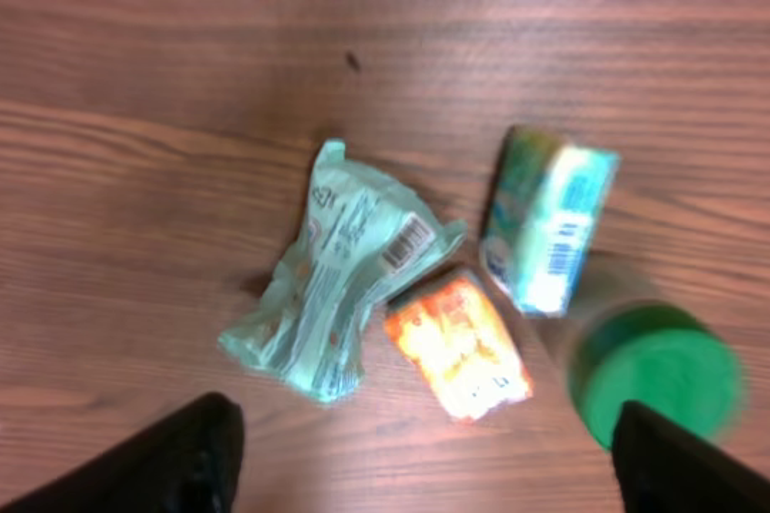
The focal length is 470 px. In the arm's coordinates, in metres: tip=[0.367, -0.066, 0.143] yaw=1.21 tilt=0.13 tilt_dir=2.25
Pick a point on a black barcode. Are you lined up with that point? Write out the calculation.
Black barcode: at (414, 240)
Spot straight below the gripper: (404, 237)
Gap right in the image ≈ 0.004 m
Gap up in the image ≈ -0.002 m
Image right, in the arm's axes = (cos(yaw), sin(yaw)) = (cos(1.21), sin(1.21)) = (0.353, 0.936)
Image up, in the arm's axes = (-sin(yaw), cos(yaw)) = (-0.936, 0.353)
Move = gap right × image right + gap up × image up = 0.004 × (0.353, 0.936) + (-0.002) × (-0.936, 0.353) = (0.003, 0.003) m
New position = tip + move = (0.367, -0.066) + (0.003, 0.003) = (0.370, -0.063) m
Length of the move = √(0.003² + 0.003²) = 0.004 m
Lined up (within 0.02 m)? 0.004 < 0.02, so yes
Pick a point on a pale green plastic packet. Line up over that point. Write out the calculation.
Pale green plastic packet: at (372, 241)
Spot straight below the gripper: (404, 237)
Gap right in the image ≈ -0.014 m
Gap up in the image ≈ -0.002 m
Image right, in the arm's axes = (cos(yaw), sin(yaw)) = (cos(1.21), sin(1.21)) = (0.353, 0.936)
Image up, in the arm's axes = (-sin(yaw), cos(yaw)) = (-0.936, 0.353)
Move = gap right × image right + gap up × image up = -0.014 × (0.353, 0.936) + (-0.002) × (-0.936, 0.353) = (-0.003, -0.014) m
New position = tip + move = (0.367, -0.066) + (-0.003, -0.014) = (0.364, -0.080) m
Length of the move = √((-0.003)² + (-0.014)²) = 0.014 m
Already lined up (within 0.02 m)? 0.014 < 0.02, so yes
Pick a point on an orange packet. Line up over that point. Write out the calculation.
Orange packet: at (445, 328)
Spot straight below the gripper: (404, 237)
Gap right in the image ≈ 0.021 m
Gap up in the image ≈ -0.049 m
Image right, in the arm's axes = (cos(yaw), sin(yaw)) = (cos(1.21), sin(1.21)) = (0.353, 0.936)
Image up, in the arm's axes = (-sin(yaw), cos(yaw)) = (-0.936, 0.353)
Move = gap right × image right + gap up × image up = 0.021 × (0.353, 0.936) + (-0.049) × (-0.936, 0.353) = (0.053, 0.002) m
New position = tip + move = (0.367, -0.066) + (0.053, 0.002) = (0.420, -0.064) m
Length of the move = √(0.053² + 0.002²) = 0.053 m
Already lined up (within 0.02 m)? 0.053 ≥ 0.02, so no
